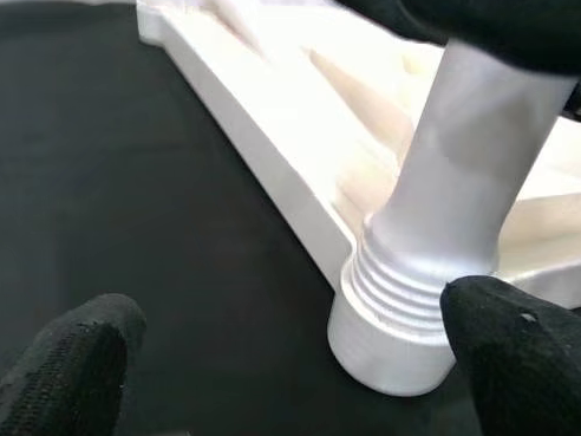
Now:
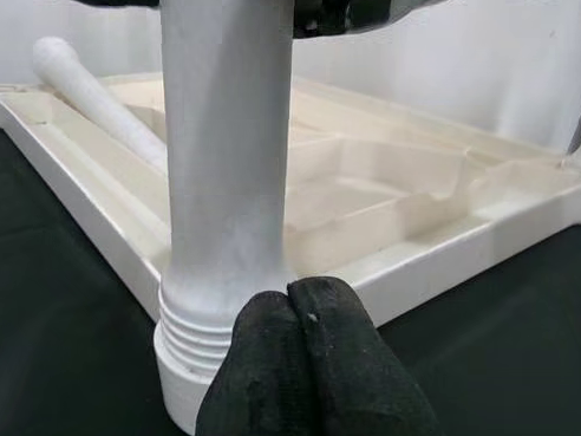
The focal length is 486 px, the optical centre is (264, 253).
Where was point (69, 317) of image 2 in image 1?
[227, 236]
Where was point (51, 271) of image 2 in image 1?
[209, 190]
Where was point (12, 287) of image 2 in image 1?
[175, 198]
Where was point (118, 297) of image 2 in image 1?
[272, 227]
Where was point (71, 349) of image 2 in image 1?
[230, 265]
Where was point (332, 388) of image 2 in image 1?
on the gripper
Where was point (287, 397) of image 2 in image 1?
on the gripper
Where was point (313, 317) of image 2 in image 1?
on the gripper
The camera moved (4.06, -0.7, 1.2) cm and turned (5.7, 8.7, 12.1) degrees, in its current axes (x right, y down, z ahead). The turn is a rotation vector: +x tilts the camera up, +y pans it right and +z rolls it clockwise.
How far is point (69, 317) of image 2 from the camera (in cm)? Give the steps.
In image 1: (227, 236)
Lens distortion: small
With the camera's turn undone = (227, 236) rotated by (-5.7, -8.7, -12.1) degrees = (154, 301)
Shift in x = 154 − 69 = 85 px
Pixels from centre = 154 − 264 = -110 px
Depth = (focal length × move right − pixels from centre × move ahead) ÷ shift = (486 × 4.06 − (-110) × 1.2) ÷ 85 = (1973.16 − (-132)) ÷ 85 = 2105.16 ÷ 85 = 24.8 cm
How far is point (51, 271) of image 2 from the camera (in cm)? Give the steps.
In image 1: (209, 190)
Lens distortion: small
With the camera's turn undone = (209, 190) rotated by (-5.7, -8.7, -12.1) degrees = (126, 258)
Shift in x = 126 − 51 = 75 px
Pixels from centre = 126 − 264 = -138 px
Depth = (focal length × move right − pixels from centre × move ahead) ÷ shift = (486 × 4.06 − (-138) × 1.2) ÷ 75 = (1973.16 − (-165.6)) ÷ 75 = 2138.76 ÷ 75 = 28.5 cm
